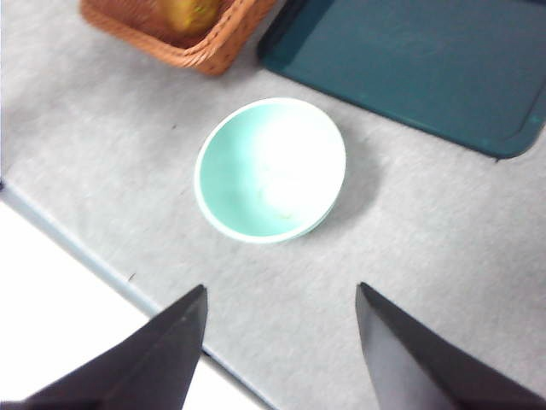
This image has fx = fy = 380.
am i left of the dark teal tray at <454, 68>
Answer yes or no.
Yes
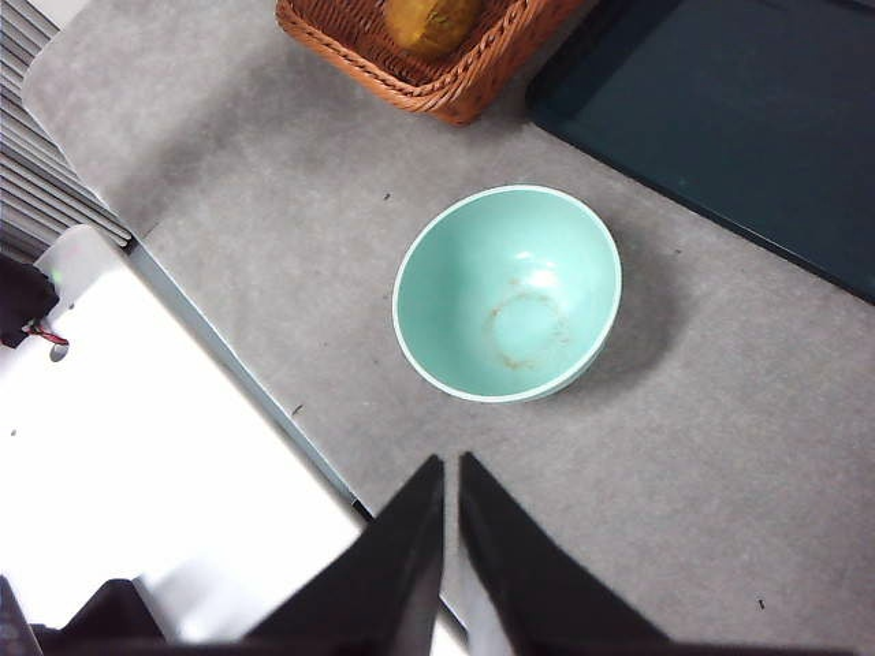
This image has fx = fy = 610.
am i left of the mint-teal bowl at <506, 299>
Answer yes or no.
Yes
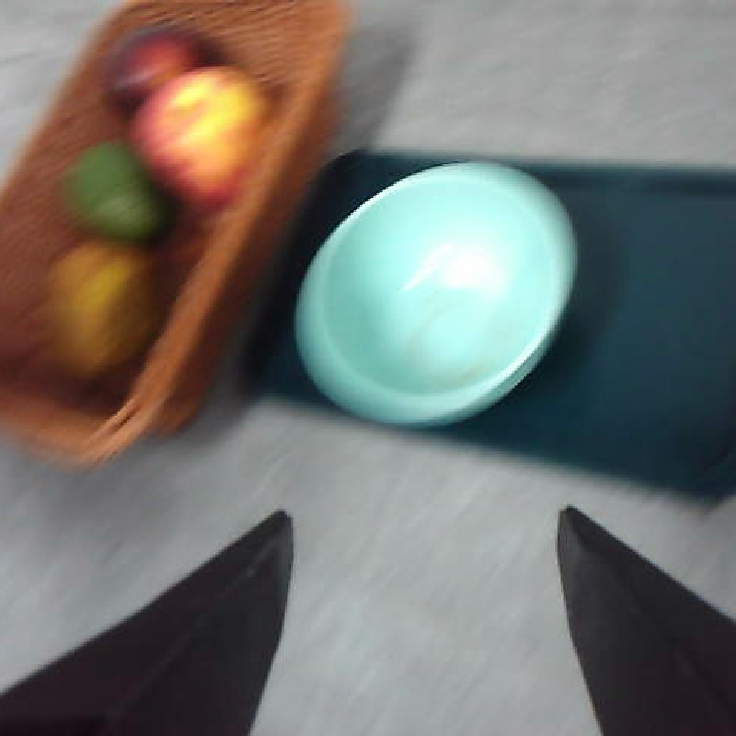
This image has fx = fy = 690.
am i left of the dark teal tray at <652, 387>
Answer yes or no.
Yes
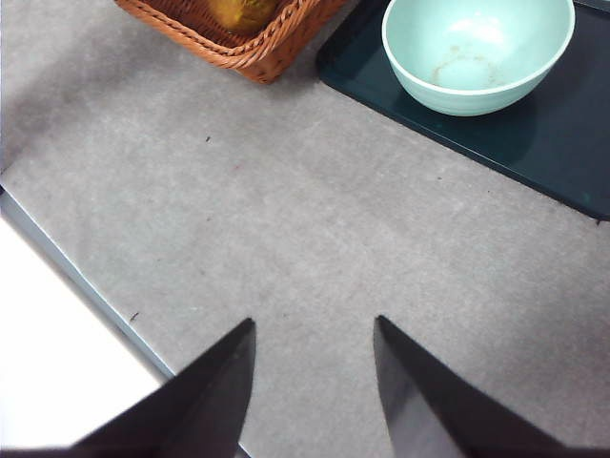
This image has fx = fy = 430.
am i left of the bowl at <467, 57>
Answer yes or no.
Yes
